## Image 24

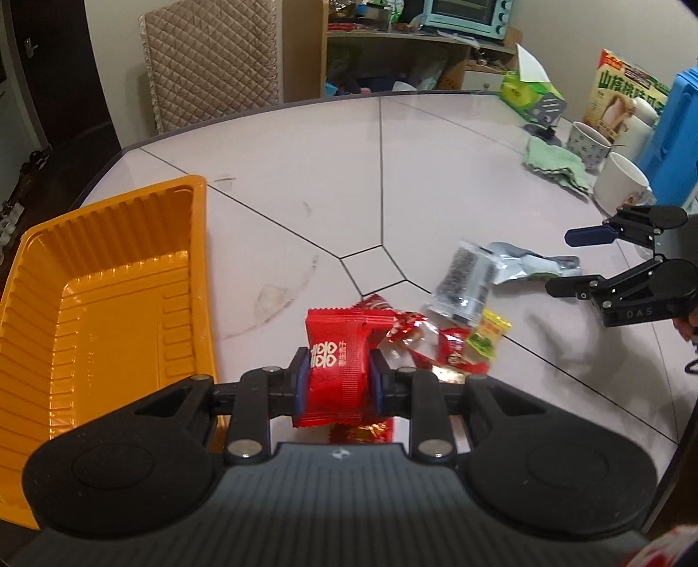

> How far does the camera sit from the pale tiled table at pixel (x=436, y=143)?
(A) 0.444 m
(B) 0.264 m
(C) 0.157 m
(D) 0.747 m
A
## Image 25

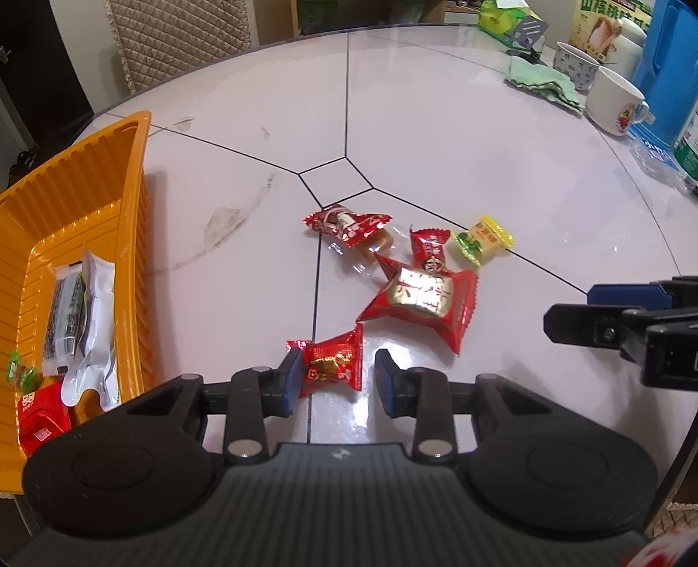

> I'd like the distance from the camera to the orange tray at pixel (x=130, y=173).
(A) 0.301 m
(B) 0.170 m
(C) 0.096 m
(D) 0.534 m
B
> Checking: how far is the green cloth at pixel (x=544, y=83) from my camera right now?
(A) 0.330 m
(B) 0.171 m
A
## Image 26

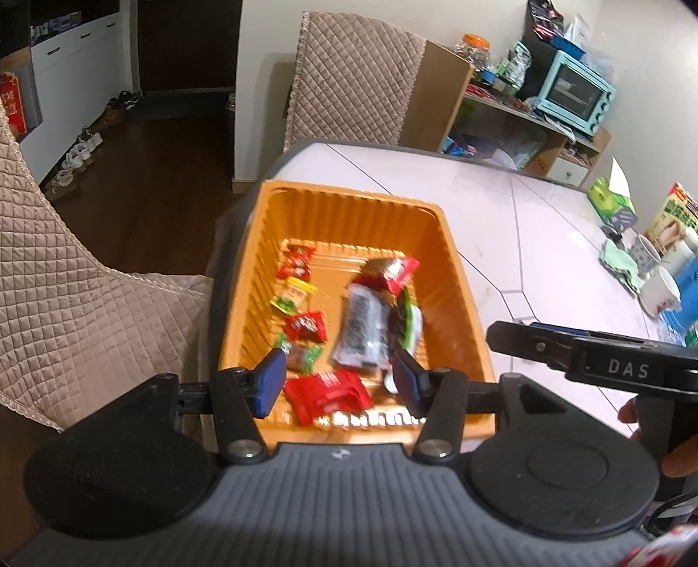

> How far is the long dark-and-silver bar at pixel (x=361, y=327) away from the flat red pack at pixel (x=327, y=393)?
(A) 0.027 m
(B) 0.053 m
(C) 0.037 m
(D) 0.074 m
D
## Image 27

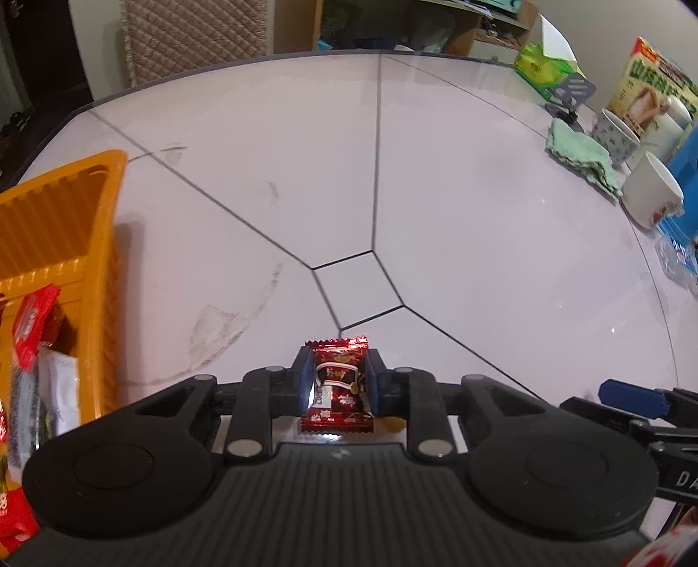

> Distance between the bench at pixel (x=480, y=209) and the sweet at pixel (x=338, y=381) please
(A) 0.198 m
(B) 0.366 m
A
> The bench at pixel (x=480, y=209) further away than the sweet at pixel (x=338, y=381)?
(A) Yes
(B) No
A
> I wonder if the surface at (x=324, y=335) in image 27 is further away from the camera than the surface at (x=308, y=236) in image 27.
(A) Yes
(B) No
B
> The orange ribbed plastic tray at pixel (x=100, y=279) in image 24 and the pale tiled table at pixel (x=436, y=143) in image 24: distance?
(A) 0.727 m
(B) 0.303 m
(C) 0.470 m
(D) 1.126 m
C
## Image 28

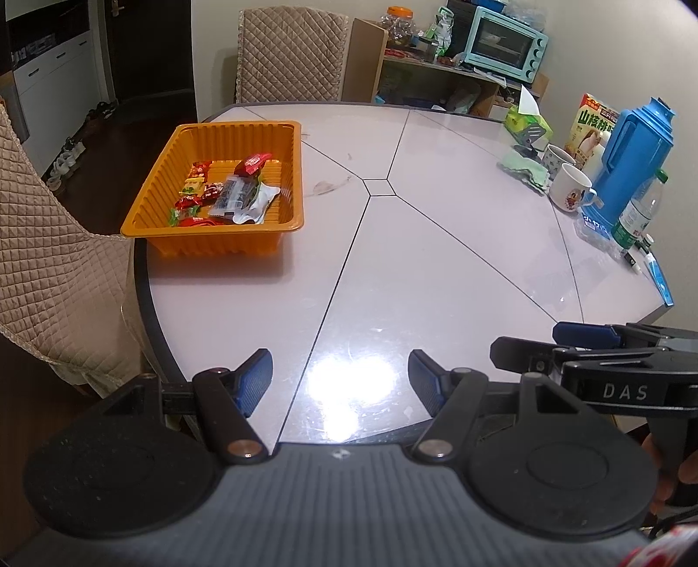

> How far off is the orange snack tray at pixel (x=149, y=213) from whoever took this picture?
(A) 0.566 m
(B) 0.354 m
B
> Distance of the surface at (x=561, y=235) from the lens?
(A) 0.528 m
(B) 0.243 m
A
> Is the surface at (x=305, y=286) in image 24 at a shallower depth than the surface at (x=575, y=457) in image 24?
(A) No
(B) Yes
A
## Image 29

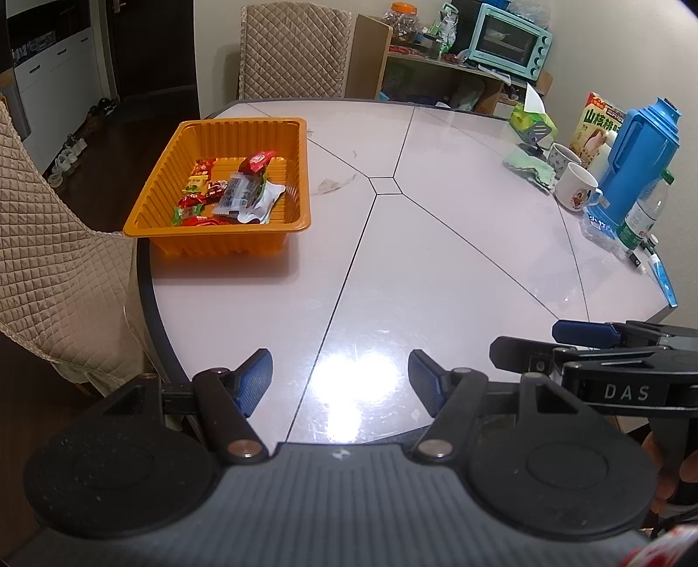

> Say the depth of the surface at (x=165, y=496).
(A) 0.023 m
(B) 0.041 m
B
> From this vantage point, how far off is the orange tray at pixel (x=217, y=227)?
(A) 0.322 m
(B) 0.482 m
A
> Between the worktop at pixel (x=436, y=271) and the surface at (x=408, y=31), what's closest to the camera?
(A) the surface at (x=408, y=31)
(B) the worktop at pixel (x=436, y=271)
B
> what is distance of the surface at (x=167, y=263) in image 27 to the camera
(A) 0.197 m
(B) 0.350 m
A
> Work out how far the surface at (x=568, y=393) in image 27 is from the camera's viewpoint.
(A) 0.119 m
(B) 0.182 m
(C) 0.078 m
B
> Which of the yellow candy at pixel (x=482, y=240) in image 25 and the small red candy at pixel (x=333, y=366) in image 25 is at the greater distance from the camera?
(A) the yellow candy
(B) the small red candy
A
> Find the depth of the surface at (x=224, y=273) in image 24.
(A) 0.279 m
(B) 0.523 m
A
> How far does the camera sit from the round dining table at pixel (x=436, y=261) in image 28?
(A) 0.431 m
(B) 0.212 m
A
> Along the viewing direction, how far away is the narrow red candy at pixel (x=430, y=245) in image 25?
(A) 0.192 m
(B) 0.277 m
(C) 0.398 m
A
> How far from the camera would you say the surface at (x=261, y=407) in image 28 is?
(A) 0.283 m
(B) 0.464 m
A
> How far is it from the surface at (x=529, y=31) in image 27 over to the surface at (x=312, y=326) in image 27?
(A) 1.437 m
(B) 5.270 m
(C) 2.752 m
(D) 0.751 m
A
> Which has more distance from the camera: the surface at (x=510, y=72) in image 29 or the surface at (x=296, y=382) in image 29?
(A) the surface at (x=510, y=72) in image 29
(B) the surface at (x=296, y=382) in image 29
A
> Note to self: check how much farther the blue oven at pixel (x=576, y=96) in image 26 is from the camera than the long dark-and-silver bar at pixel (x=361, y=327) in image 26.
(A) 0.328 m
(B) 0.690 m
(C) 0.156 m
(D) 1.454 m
B
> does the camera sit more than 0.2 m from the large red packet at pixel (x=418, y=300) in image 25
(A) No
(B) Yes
A
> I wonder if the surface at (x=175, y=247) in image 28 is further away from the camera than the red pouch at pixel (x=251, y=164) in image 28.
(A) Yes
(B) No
B
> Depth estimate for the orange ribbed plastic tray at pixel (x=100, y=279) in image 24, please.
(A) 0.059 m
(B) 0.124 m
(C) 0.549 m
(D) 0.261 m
D
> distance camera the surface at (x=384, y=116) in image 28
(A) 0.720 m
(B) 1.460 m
A
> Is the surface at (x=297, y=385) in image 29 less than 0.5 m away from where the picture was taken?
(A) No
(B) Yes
B
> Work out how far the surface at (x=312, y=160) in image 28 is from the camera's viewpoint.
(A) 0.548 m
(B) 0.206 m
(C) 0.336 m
A
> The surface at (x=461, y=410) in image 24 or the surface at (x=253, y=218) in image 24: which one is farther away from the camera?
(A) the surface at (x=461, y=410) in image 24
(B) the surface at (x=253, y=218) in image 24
B
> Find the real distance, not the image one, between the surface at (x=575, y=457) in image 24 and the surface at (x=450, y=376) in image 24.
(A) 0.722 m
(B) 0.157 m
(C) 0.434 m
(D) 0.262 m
B
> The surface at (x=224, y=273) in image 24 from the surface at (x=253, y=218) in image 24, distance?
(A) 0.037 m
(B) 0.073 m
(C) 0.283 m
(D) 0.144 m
B
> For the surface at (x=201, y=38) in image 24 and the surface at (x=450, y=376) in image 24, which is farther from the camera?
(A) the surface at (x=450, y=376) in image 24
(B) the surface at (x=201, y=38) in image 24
B
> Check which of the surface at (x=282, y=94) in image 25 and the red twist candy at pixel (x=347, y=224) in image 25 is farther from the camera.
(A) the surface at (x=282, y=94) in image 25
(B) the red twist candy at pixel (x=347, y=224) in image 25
A
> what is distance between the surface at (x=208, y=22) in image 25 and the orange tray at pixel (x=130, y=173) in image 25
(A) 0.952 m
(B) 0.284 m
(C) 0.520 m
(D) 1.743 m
A
